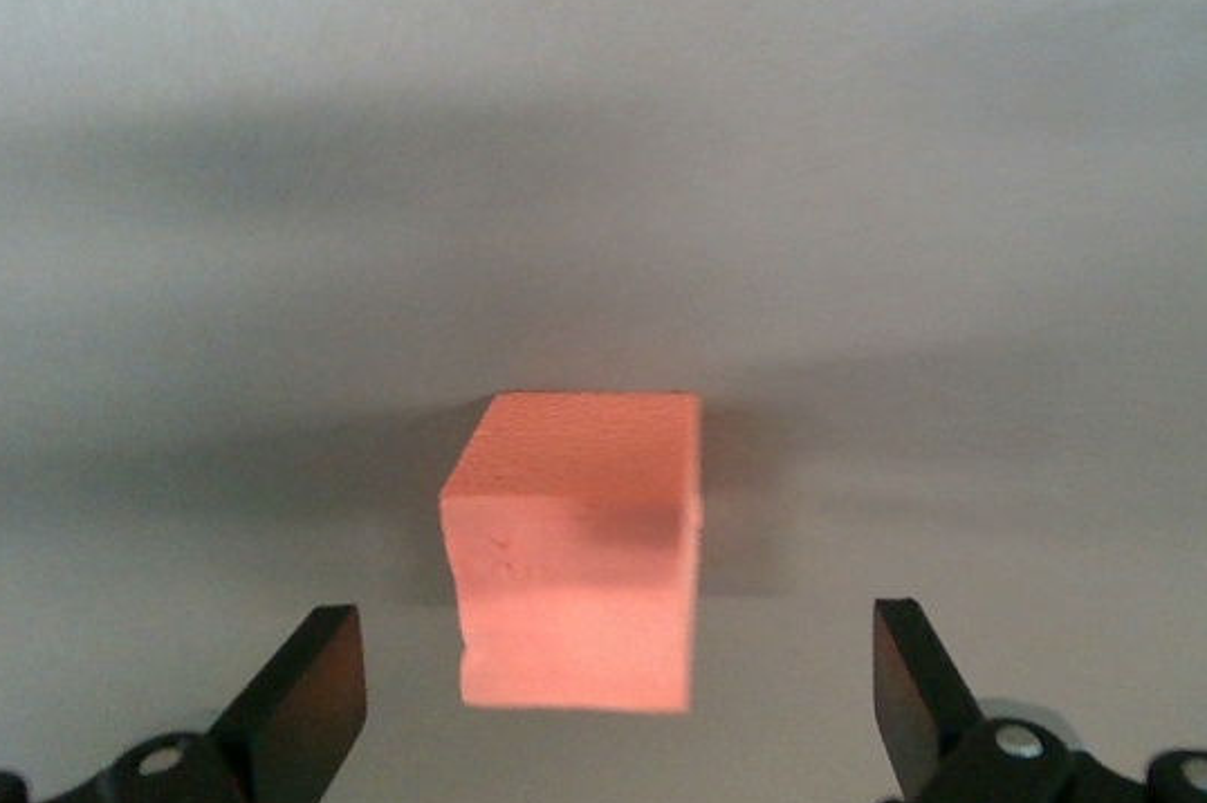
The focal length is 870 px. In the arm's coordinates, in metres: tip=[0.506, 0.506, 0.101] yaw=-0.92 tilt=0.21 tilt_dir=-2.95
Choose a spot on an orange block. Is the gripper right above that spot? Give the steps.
Orange block: pixel (573, 490)
Where the gripper would land: (641, 514)
Offset right in the image ≈ -0.017 m
Offset up in the image ≈ 0.004 m
Image right, in the arm's axes = (cos(yaw), sin(yaw)) = (cos(-0.92), sin(-0.92)) = (0.606, -0.796)
Image up, in the arm's axes = (-sin(yaw), cos(yaw)) = (0.796, 0.606)
Move = offset right × image right + offset up × image up = -0.017 × (0.606, -0.796) + 0.004 × (0.796, 0.606) = (-0.007, 0.016) m
New position = tip + move = (0.506, 0.506) + (-0.007, 0.016) = (0.499, 0.522) m
Length of the move = √((-0.007)² + 0.016²) = 0.017 m
Lined up (within 0.02 m)? 0.017 < 0.02, so yes
